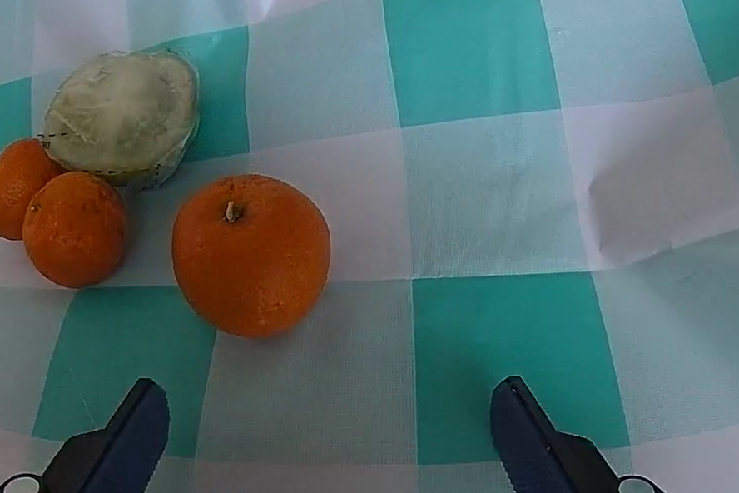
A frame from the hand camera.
If this photo were rotated a quarter turn clockwise, would the plastic-wrapped yellowish cut fruit at x=120, y=117 end up below or above the orange at x=250, y=246?
(A) below (B) above
(B) above
Which side of centre, left or right, is the only one the orange at x=250, y=246 is present in?
(A) left (B) right
(A) left
With the camera held level facing south, which way from centre lies the teal checked cloth at x=619, y=72, west or east?
(A) west (B) east
(A) west
From which side should air be blown at the teal checked cloth at x=619, y=72 to move it away from the photo's middle, left or right?
(A) right (B) left
(B) left
